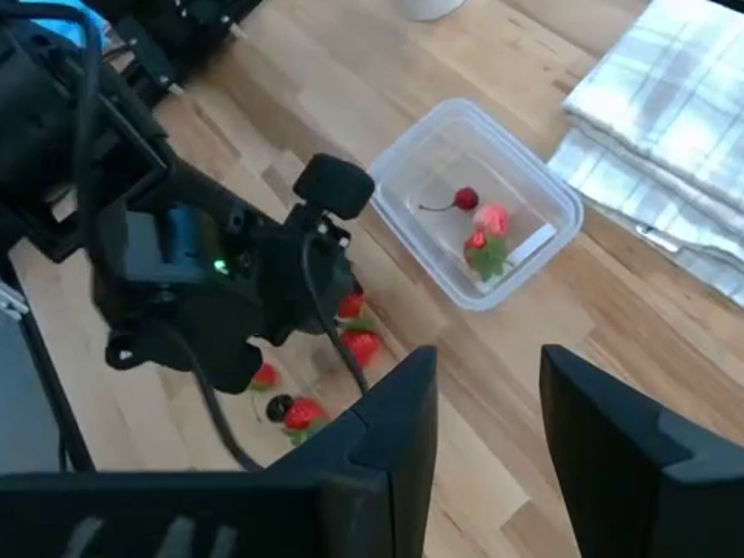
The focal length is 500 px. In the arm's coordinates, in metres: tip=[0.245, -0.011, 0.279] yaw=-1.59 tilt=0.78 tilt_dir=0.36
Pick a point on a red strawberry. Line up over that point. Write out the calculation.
Red strawberry: at (304, 413)
Spot straight below the gripper: (597, 436)
Offset right in the picture: about -0.233 m
Offset up in the picture: about 0.021 m
Picture right, in the arm's axes = (cos(yaw), sin(yaw)) = (cos(-1.59), sin(-1.59)) = (-0.019, -1.000)
Picture up, in the arm's axes = (-sin(yaw), cos(yaw)) = (1.000, -0.019)
Move = offset right * picture right + offset up * picture up = -0.233 * (-0.019, -1.000) + 0.021 * (1.000, -0.019) = (0.025, 0.233) m
New position = tip + move = (0.245, -0.011) + (0.025, 0.233) = (0.270, 0.222) m
Length of the move = sqrt(0.025^2 + 0.233^2) = 0.234 m
Lined up already (within 0.02 m)? 0.234 >= 0.02, so no
